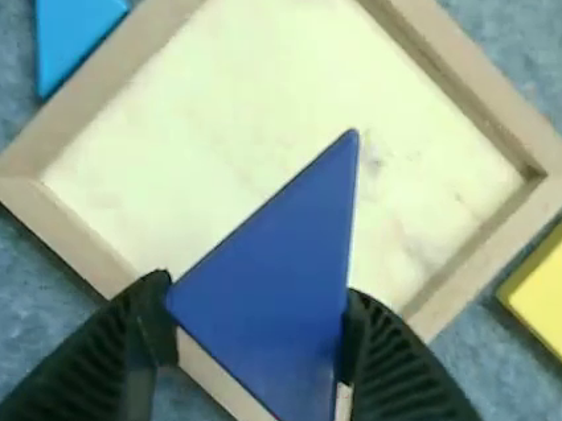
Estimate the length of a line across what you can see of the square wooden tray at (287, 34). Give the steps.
Actual size ~ 12.3 cm
Edges: (132, 13), (453, 316)
Apparent size = sqrt((453 - 132)**2 + (316 - 13)**2) = 441 px
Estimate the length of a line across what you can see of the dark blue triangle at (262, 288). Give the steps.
Actual size ~ 3.1 cm
Edges: (178, 281), (345, 296)
Apparent size = sqrt((345 - 178)**2 + (296 - 281)**2) = 168 px
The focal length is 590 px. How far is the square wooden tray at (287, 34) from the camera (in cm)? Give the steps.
Depth = focal length * actual size / apparent size = 590 * 12.3 / 441 = 16.5 cm
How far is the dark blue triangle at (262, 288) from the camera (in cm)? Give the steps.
Depth = focal length * actual size / apparent size = 590 * 3.1 / 168 = 10.9 cm
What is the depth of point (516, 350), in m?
0.185
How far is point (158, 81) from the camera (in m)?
0.165
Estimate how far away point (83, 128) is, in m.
0.161
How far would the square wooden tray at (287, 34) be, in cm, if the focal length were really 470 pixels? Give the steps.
Depth = focal length * actual size / apparent size = 470 * 12.3 / 441 = 13.1 cm
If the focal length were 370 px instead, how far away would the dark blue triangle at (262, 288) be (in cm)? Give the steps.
Depth = focal length * actual size / apparent size = 370 * 3.1 / 168 = 6.8 cm
